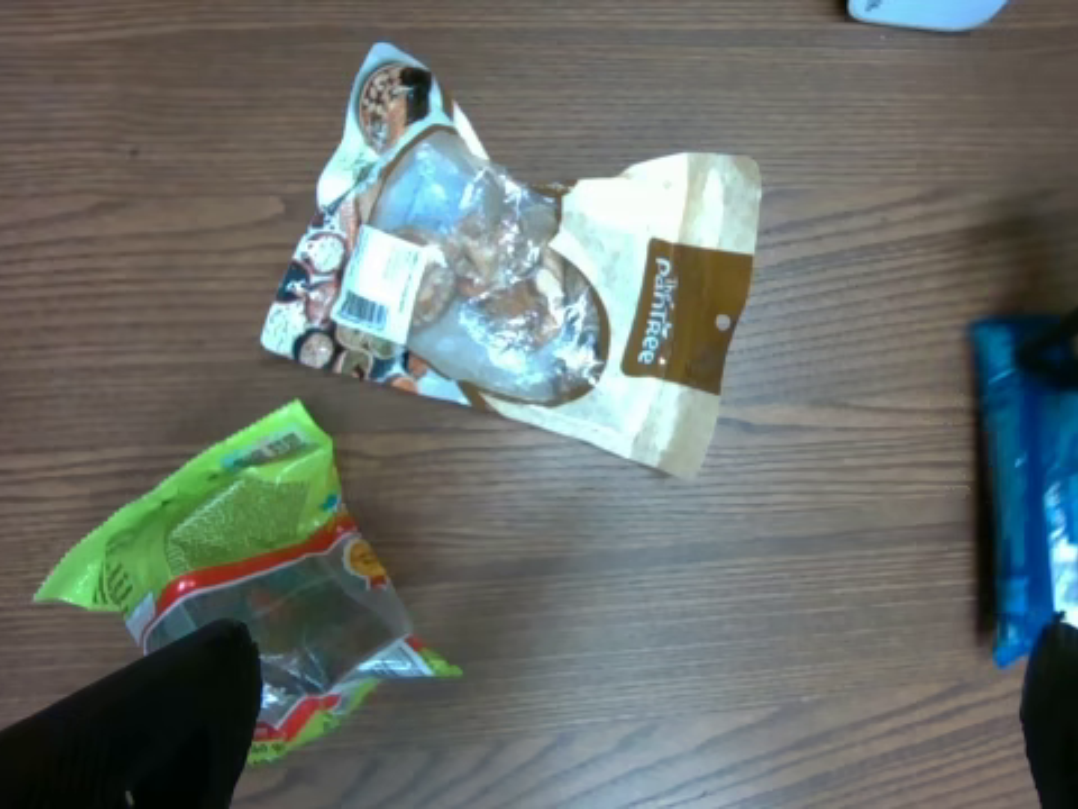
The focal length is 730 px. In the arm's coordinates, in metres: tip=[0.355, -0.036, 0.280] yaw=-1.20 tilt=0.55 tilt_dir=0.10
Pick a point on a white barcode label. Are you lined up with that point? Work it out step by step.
White barcode label: pixel (376, 293)
Spot straight below the gripper: (542, 509)
Gap right in the picture ~ -0.080 m
Gap up in the picture ~ 0.103 m
Picture right, in the arm's axes = (cos(yaw), sin(yaw)) = (cos(-1.20), sin(-1.20)) = (0.362, -0.932)
Picture up, in the arm's axes = (-sin(yaw), cos(yaw)) = (0.932, 0.362)
Move = gap right * picture right + gap up * picture up = -0.080 * (0.362, -0.932) + 0.103 * (0.932, 0.362) = (0.067, 0.112) m
New position = tip + move = (0.355, -0.036) + (0.067, 0.112) = (0.422, 0.076) m
Distance to move = sqrt(0.067**2 + 0.112**2) = 0.131 m
Lined up (within 0.02 m)? 0.131 >= 0.02, so no
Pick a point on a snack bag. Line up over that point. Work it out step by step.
Snack bag: pixel (531, 302)
Spot straight below the gripper: (542, 509)
Gap right in the picture ~ -0.009 m
Gap up in the picture ~ 0.102 m
Picture right, in the arm's axes = (cos(yaw), sin(yaw)) = (cos(-1.20), sin(-1.20)) = (0.362, -0.932)
Picture up, in the arm's axes = (-sin(yaw), cos(yaw)) = (0.932, 0.362)
Move = gap right * picture right + gap up * picture up = -0.009 * (0.362, -0.932) + 0.102 * (0.932, 0.362) = (0.092, 0.045) m
New position = tip + move = (0.355, -0.036) + (0.092, 0.045) = (0.447, 0.009) m
Distance to move = sqrt(0.092**2 + 0.045**2) = 0.102 m
Lined up before moving (within 0.02 m)? 0.102 >= 0.02, so no
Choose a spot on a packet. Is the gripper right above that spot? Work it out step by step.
Packet: pixel (1036, 419)
Spot straight below the gripper: (542, 509)
Gap right in the picture ~ 0.262 m
Gap up in the picture ~ 0.050 m
Picture right, in the arm's axes = (cos(yaw), sin(yaw)) = (cos(-1.20), sin(-1.20)) = (0.362, -0.932)
Picture up, in the arm's axes = (-sin(yaw), cos(yaw)) = (0.932, 0.362)
Move = gap right * picture right + gap up * picture up = 0.262 * (0.362, -0.932) + 0.050 * (0.932, 0.362) = (0.141, -0.226) m
New position = tip + move = (0.355, -0.036) + (0.141, -0.226) = (0.496, -0.262) m
Distance to move = sqrt(0.141**2 + (-0.226)**2) = 0.266 m
Lined up (within 0.02 m)? 0.266 >= 0.02, so no
